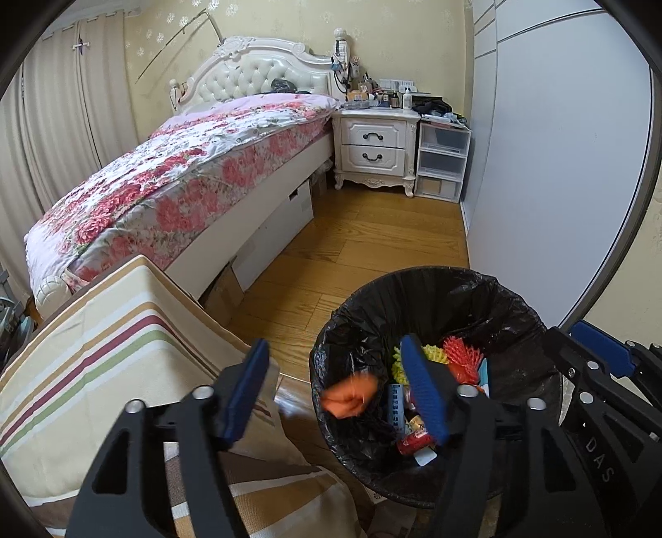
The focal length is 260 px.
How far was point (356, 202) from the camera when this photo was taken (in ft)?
5.096

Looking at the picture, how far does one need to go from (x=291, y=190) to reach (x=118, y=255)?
89.3cm

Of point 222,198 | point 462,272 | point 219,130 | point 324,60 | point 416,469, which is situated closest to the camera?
point 416,469

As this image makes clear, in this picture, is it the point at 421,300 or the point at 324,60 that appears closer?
the point at 421,300

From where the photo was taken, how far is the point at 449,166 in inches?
54.93

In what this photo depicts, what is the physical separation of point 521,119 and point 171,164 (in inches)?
41.29

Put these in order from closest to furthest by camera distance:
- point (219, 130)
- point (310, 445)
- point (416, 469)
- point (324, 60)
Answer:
point (416, 469)
point (310, 445)
point (219, 130)
point (324, 60)

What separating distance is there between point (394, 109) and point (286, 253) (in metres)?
1.161

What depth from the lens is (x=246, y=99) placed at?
4.441ft

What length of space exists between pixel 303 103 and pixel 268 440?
4.641 ft

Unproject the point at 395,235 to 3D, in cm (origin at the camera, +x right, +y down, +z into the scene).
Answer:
(32.1, -22.4, 129.7)

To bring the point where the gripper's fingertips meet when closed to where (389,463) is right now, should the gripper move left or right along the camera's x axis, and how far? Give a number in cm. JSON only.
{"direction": "right", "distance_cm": 5.3}

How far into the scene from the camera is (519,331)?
0.256 metres

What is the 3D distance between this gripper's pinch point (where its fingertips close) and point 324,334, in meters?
0.114

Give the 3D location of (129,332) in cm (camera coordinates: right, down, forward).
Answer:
(-18.2, 4.8, 16.8)

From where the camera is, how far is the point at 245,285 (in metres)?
1.048

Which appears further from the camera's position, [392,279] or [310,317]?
[310,317]

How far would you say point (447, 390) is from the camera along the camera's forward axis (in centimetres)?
7.4

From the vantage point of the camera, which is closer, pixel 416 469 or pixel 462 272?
pixel 416 469

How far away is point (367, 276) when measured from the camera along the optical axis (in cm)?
109.7

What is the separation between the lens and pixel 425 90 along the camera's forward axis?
1368 mm

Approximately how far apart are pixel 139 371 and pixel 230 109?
185.9 centimetres

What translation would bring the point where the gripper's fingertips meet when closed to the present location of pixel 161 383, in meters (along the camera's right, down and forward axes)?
(-0.121, 0.039, 0.006)

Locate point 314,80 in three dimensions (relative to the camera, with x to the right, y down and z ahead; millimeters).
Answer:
(-149, -1475, 1477)

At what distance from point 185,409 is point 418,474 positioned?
234 millimetres

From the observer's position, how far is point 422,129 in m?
1.288

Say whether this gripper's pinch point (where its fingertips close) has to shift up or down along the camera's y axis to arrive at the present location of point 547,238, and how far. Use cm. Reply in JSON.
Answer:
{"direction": "up", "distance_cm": 11.9}
